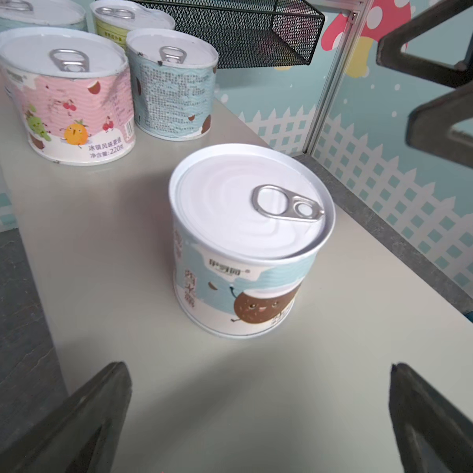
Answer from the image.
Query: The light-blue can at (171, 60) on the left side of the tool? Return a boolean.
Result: true
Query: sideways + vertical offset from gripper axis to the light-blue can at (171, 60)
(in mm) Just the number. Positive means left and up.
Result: +65, +105
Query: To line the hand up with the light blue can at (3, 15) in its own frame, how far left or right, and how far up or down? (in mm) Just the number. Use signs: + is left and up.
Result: +180, +130
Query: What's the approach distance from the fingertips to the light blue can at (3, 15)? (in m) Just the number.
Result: 0.174
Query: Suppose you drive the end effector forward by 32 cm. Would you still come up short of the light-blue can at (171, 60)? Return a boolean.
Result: false
